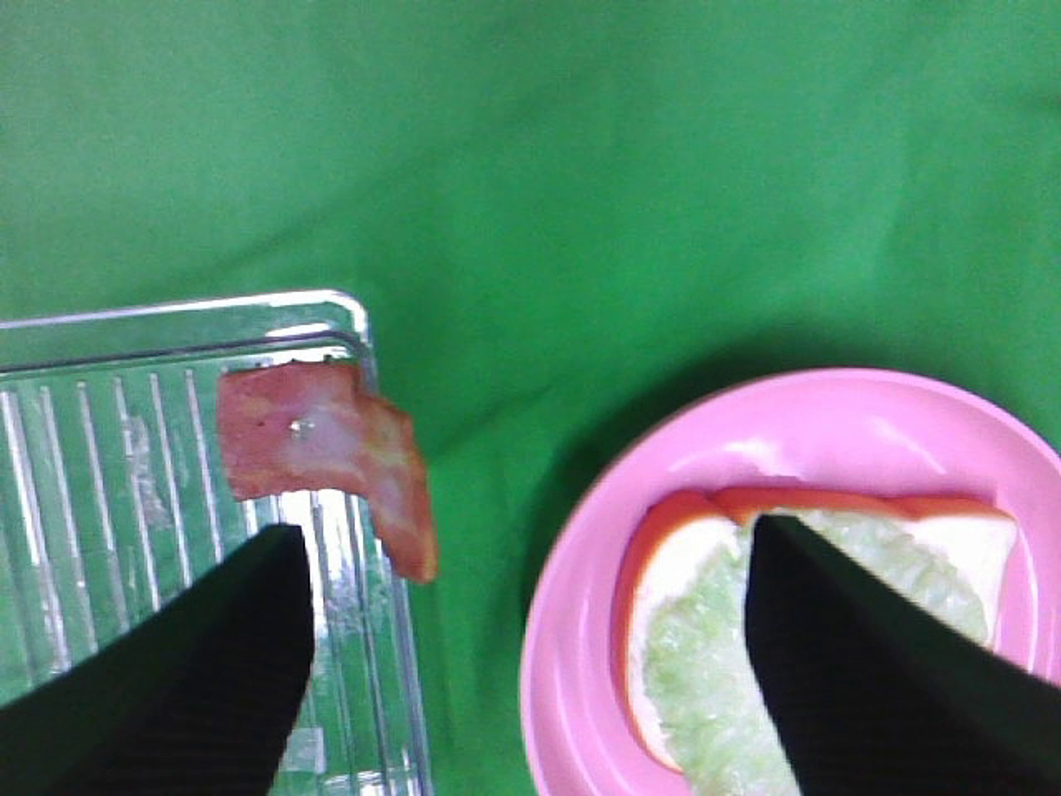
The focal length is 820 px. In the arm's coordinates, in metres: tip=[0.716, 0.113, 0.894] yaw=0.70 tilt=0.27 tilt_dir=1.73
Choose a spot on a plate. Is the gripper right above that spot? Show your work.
Plate: at (874, 431)
Spot straight below the gripper: (452, 393)
Gap right in the image ≈ 0.142 m
Gap up in the image ≈ -0.011 m
Image right, in the arm's axes = (cos(yaw), sin(yaw)) = (cos(0.70), sin(0.70)) = (0.765, 0.644)
Image up, in the arm's axes = (-sin(yaw), cos(yaw)) = (-0.644, 0.765)
Move = gap right × image right + gap up × image up = 0.142 × (0.765, 0.644) + (-0.011) × (-0.644, 0.765) = (0.116, 0.083) m
Target = tip + move = (0.716, 0.113) + (0.116, 0.083) = (0.832, 0.196) m
Distance to move = √(0.116² + 0.083²) = 0.143 m
Lined up (within 0.02 m)? 0.143 ≥ 0.02, so no
